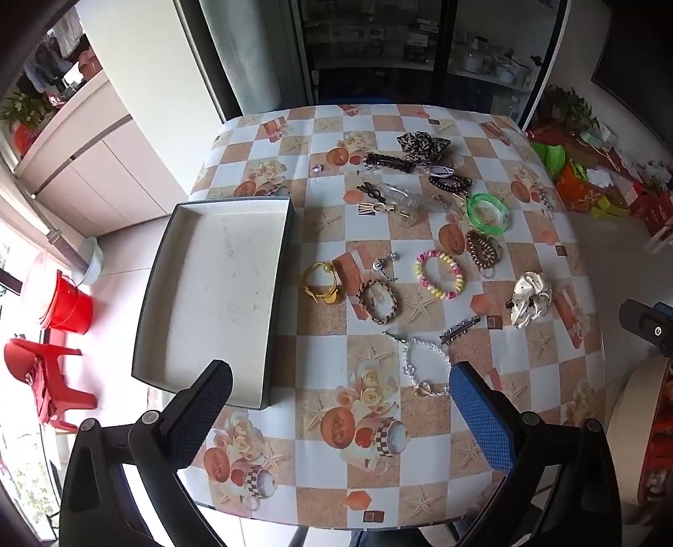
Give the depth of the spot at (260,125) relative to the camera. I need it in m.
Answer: Looks like 0.486 metres.
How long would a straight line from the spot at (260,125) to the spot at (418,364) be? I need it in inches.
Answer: They're about 22.4 inches apart.
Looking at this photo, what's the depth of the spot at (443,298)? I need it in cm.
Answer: The depth is 31.8 centimetres.
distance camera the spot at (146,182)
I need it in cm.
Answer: 81.1 centimetres or so.
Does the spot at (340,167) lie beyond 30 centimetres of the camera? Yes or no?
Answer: Yes
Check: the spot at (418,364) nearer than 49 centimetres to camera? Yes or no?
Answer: Yes
